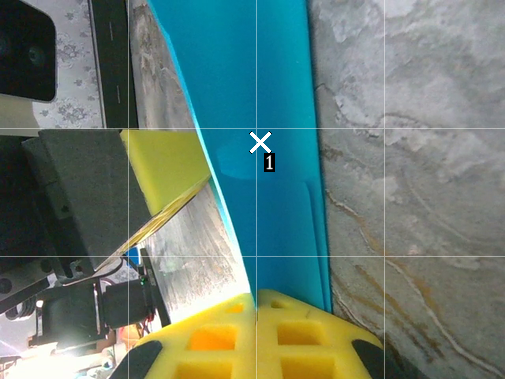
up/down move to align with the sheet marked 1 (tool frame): up: 5 centimetres
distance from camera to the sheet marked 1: 8 centimetres
